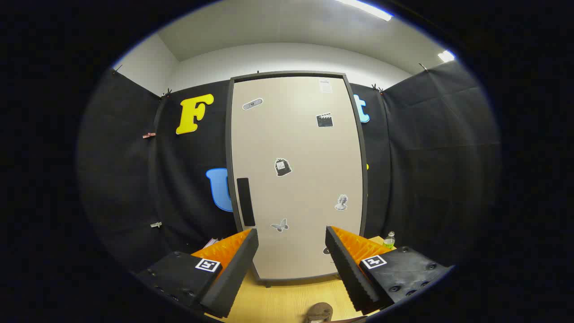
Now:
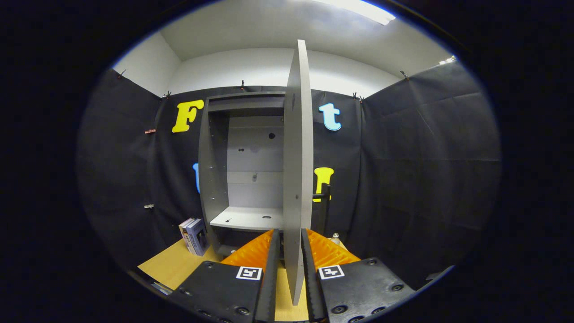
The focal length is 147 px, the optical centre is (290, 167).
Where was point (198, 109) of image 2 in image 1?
[207, 105]
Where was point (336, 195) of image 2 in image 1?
[373, 190]
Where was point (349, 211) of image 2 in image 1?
[384, 206]
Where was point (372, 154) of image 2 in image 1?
[402, 145]
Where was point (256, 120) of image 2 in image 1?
hidden
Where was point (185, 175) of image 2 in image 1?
[197, 185]
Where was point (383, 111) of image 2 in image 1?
[406, 101]
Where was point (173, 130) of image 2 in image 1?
[177, 131]
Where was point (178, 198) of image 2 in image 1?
[194, 213]
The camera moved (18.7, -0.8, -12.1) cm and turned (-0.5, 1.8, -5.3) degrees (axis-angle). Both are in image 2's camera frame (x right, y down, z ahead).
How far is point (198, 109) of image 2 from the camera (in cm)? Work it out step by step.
In image 1: (207, 105)
Lens distortion: too large to triangulate
Estimated depth ≈ 83.4 cm
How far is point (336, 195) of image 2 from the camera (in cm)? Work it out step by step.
In image 1: (373, 190)
Lens distortion: too large to triangulate
Estimated depth ≈ 108.7 cm
